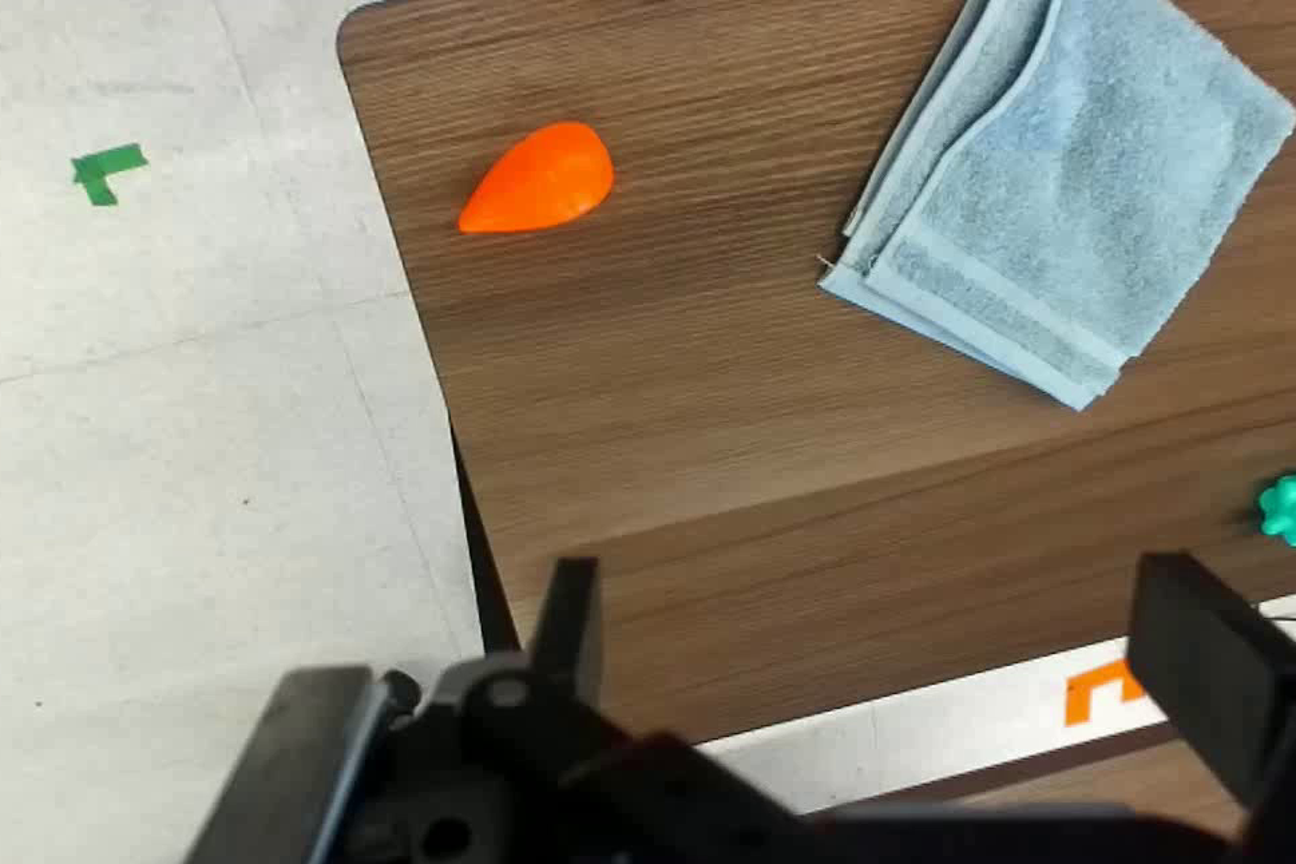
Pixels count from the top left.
Query: Need to know how long the orange carrot-like toy is before moving on.
Result: I'd put the orange carrot-like toy at 7.1 cm.
Query: What would you say the width of the orange carrot-like toy is?
Result: Somewhere near 3.7 cm.
Query: The orange carrot-like toy is how far from the camera?
Result: It's roughly 43.1 cm from the lens.
